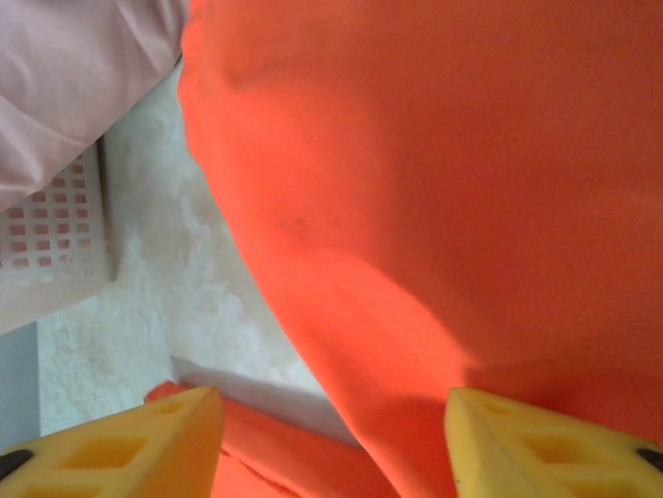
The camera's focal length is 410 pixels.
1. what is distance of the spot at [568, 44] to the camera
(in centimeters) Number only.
9.0
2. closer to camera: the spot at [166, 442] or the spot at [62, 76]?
spot at [166, 442]
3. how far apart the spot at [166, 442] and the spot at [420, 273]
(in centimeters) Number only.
6.7
